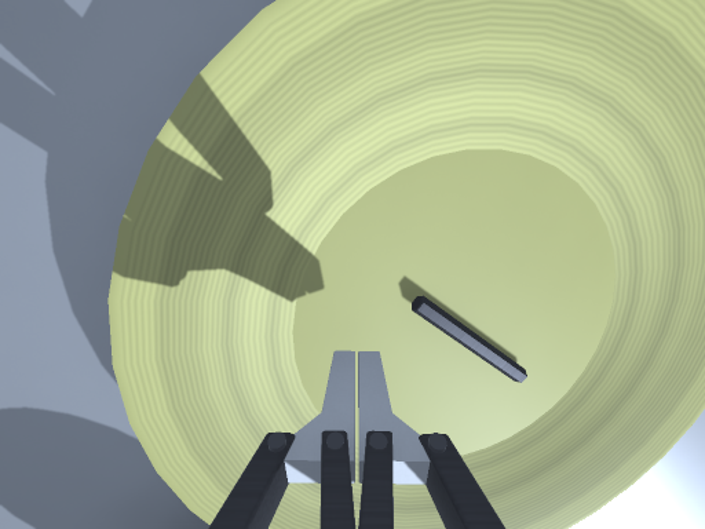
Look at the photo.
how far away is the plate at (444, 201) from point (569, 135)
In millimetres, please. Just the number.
53

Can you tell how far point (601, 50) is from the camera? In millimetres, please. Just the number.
102

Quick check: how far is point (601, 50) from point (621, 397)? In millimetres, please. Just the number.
163

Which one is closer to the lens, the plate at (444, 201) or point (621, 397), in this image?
plate at (444, 201)

